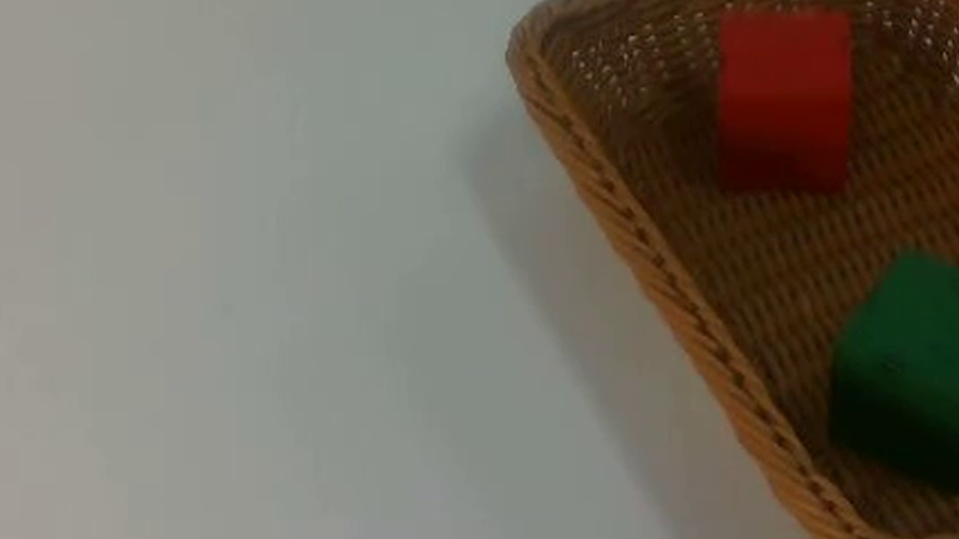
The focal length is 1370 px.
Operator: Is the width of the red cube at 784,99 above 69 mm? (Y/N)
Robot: N.
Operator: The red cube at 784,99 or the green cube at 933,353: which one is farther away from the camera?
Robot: The red cube.
